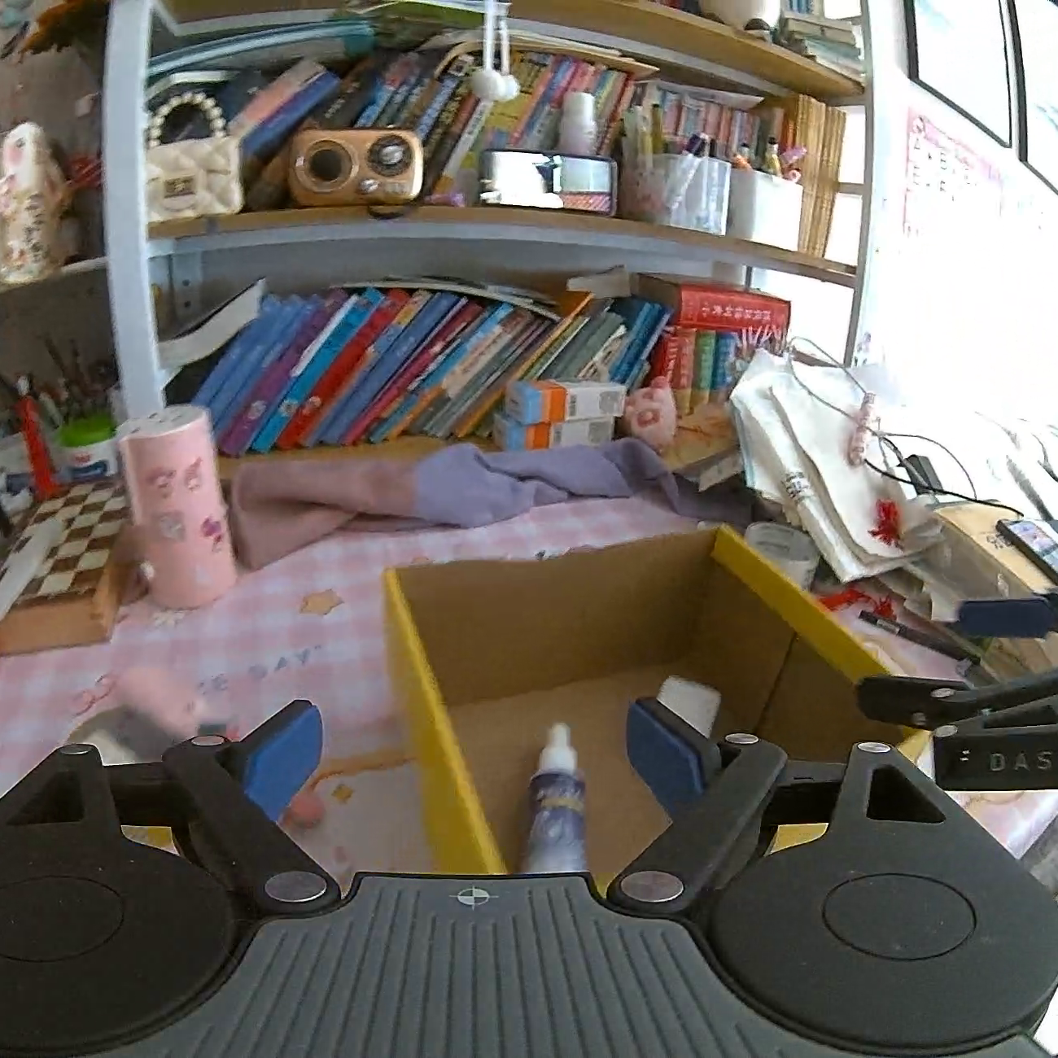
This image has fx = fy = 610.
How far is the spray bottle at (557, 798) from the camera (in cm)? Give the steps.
Physical span ≈ 2.9 cm
Edges: (529, 800), (584, 797)
Span in pixels = √((584 − 529)² + (800 − 797)²) = 55 px
Distance = focal length × physical span / span in pixels = 610 × 2.9 / 55 = 32.2 cm
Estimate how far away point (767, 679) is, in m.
0.363
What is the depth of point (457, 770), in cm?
21.8
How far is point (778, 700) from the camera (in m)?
0.355
